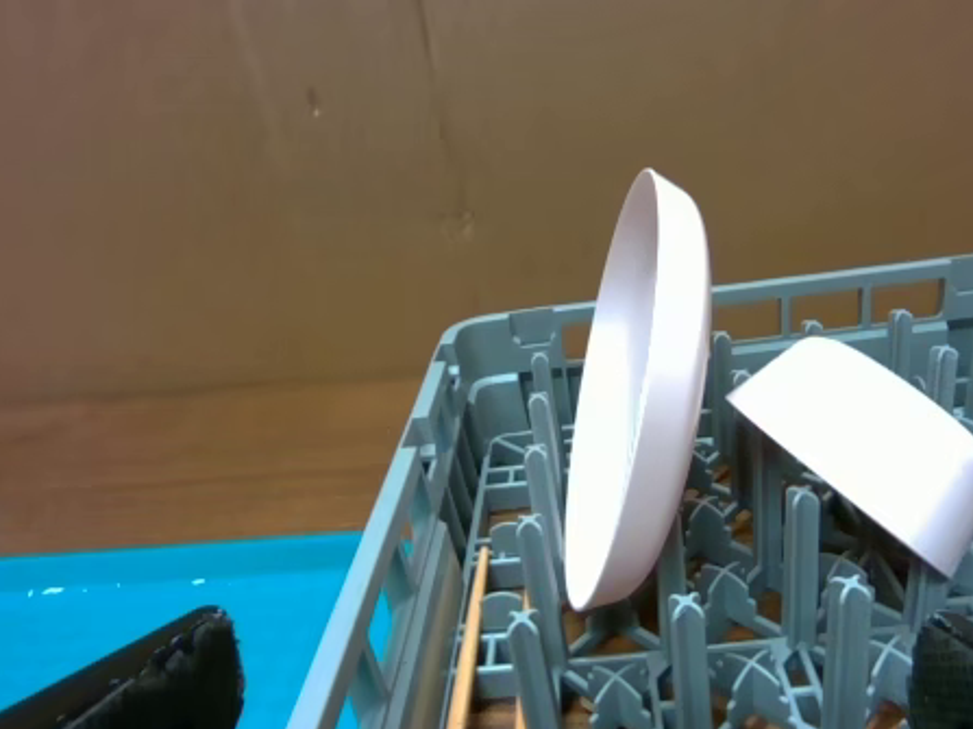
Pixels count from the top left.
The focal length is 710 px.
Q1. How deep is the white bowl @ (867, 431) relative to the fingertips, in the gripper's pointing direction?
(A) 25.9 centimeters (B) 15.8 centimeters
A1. (B)

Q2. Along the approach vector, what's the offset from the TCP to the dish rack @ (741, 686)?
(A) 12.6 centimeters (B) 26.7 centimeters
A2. (A)

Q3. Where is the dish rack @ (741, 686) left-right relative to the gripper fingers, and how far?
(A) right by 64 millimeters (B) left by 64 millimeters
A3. (A)

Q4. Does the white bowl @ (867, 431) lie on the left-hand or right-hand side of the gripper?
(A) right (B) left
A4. (A)

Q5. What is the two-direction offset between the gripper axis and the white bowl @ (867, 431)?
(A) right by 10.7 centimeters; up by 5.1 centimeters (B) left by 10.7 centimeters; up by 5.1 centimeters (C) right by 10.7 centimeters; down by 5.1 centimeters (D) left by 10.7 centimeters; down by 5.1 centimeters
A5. (C)

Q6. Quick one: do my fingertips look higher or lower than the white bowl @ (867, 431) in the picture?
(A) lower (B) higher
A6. (A)

